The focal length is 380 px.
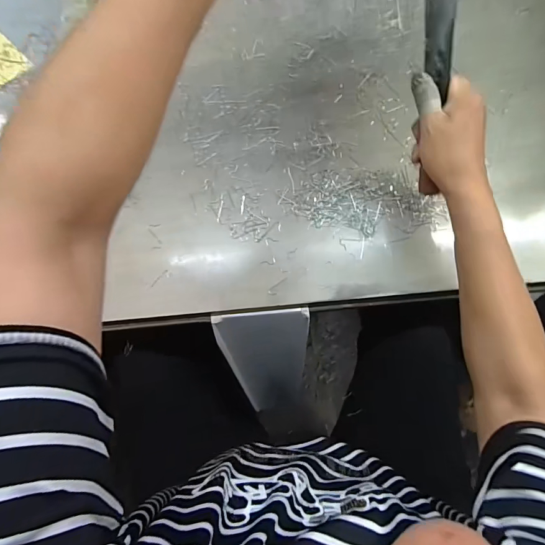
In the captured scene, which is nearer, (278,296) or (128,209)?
(278,296)

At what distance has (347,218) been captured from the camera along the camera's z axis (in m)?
0.47

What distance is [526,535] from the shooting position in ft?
0.74

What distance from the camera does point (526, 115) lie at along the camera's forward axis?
46.6cm

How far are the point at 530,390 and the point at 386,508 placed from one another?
160mm

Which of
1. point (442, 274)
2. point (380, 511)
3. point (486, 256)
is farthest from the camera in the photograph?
point (442, 274)

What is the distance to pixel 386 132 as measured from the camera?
1.603ft

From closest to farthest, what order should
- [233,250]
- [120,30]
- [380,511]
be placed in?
[120,30] → [380,511] → [233,250]

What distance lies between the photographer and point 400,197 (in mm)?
461

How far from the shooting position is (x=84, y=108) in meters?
0.21

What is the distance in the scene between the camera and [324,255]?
0.46 metres

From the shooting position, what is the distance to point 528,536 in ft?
0.73

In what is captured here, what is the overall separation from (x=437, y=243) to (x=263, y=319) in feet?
0.76

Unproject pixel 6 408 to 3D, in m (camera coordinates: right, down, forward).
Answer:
(-0.112, 0.058, 0.173)

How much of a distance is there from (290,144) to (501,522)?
1.480ft

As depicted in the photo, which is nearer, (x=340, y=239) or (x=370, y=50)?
(x=340, y=239)

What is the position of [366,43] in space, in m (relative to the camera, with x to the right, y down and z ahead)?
(0.138, -0.332, 0.533)

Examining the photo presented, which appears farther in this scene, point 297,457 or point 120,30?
point 297,457

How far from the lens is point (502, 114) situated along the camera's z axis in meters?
0.47

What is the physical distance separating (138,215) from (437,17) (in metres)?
0.40

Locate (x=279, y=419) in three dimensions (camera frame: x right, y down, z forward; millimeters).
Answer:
(26, 442, 1144)

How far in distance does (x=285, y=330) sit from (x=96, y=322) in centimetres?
26.2

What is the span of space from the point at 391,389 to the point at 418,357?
0.06 meters
